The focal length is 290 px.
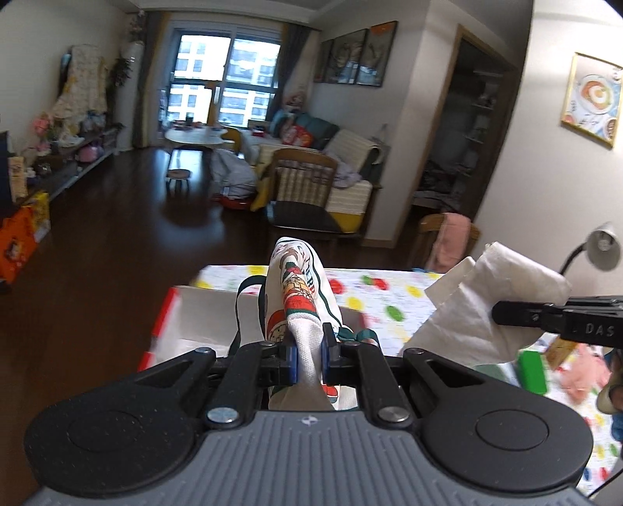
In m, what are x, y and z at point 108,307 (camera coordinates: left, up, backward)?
(1.077, -0.253, -1.288)

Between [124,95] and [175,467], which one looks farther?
[124,95]

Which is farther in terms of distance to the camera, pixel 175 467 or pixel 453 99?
pixel 453 99

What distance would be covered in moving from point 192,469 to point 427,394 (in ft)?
0.20

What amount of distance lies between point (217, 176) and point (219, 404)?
258.7 cm

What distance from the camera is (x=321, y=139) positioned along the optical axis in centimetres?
282.3

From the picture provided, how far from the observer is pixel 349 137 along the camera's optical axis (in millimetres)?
2367

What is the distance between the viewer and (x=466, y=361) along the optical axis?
8.47 inches

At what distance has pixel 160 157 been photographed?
3555mm

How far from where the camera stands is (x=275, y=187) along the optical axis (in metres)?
1.89

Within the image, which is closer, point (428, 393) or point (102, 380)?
point (428, 393)

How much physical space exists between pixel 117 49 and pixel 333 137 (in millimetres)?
3486

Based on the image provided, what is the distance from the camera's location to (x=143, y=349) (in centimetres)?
115.4

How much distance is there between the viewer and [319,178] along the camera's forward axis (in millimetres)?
1883

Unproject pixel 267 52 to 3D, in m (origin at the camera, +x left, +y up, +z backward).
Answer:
(0.665, 3.376, -3.841)

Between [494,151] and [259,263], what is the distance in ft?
8.09

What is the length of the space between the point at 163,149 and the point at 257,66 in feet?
6.60

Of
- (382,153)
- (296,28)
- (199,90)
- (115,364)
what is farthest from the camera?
(199,90)

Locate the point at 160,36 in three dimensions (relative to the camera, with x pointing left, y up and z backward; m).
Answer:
(2.224, 3.350, -2.981)

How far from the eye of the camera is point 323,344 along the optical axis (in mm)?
121

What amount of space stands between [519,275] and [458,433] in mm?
200

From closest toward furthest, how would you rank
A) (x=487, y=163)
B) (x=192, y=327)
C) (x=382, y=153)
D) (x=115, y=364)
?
(x=192, y=327), (x=115, y=364), (x=382, y=153), (x=487, y=163)

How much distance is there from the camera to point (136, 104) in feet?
11.30
